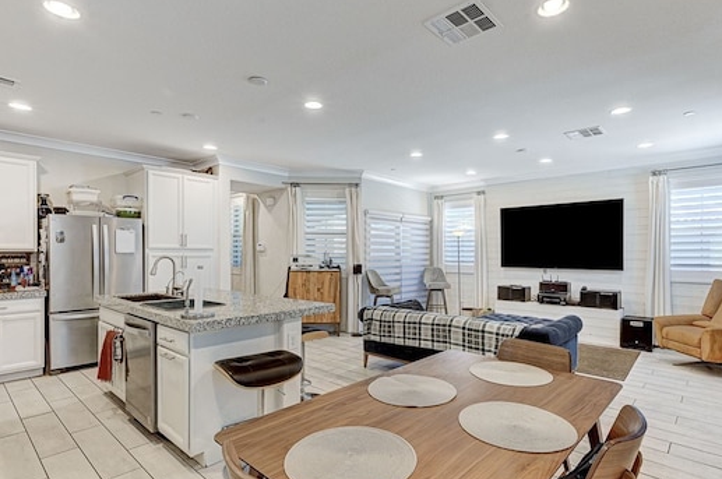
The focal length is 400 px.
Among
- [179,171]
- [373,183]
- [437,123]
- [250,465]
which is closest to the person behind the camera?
[250,465]

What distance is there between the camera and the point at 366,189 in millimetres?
6929

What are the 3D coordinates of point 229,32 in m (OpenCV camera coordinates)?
(-0.79, -1.24, 2.49)

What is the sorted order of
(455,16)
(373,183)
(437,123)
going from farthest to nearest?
1. (373,183)
2. (437,123)
3. (455,16)

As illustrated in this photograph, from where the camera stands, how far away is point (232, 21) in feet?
7.78

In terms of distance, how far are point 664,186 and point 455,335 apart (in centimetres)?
409

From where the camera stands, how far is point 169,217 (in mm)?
5142

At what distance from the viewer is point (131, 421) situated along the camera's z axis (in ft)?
10.2

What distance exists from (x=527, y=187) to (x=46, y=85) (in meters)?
6.58

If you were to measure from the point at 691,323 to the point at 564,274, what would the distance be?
194cm

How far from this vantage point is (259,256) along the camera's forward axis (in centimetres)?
714

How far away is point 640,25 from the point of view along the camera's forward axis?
2353 millimetres

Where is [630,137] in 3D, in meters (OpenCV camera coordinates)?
(3.11, -1.17, 4.61)

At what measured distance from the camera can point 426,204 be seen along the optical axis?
8.34 metres

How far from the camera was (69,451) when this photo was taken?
2.63 meters

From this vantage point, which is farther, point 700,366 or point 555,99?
point 700,366

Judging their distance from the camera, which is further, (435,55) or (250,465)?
(435,55)

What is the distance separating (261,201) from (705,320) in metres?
6.58

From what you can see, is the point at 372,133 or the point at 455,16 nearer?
the point at 455,16

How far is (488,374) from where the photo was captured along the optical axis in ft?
6.24

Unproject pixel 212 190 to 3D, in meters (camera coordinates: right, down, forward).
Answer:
(-2.03, -0.67, 5.60)

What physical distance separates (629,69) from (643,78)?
266 millimetres

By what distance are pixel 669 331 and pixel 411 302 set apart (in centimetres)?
306
